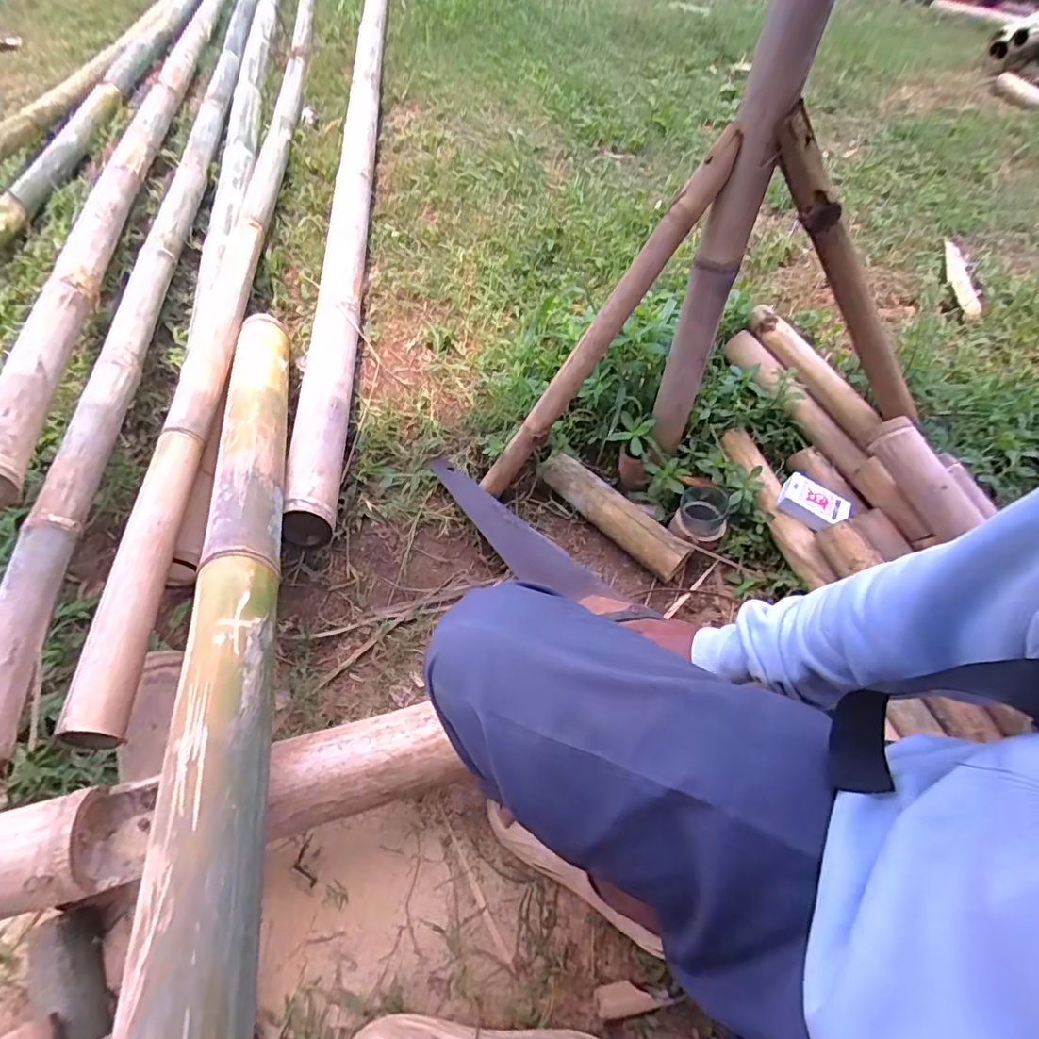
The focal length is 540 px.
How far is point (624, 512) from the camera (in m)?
0.861
